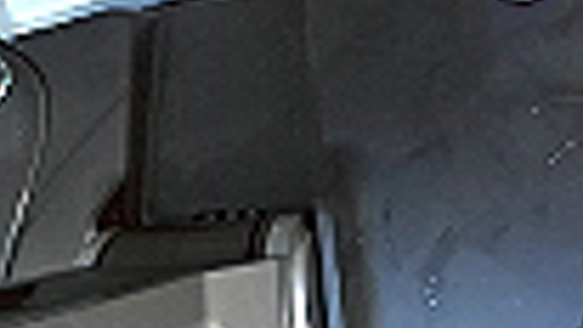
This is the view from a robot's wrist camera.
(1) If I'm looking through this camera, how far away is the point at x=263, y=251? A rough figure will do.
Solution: From the lens, the point at x=263, y=251 is about 33 cm away.
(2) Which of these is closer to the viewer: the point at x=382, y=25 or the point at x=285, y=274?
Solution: Looking at the point at x=382, y=25 and the point at x=285, y=274, the camera sits closer to the point at x=285, y=274.
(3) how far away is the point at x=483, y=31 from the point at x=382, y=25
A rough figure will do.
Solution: A string stretched from the point at x=382, y=25 to the point at x=483, y=31 would measure 8 cm.
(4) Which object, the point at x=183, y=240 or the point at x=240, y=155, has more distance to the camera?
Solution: In terms of distance to the camera, between the point at x=183, y=240 and the point at x=240, y=155 the larger belongs to the point at x=240, y=155.
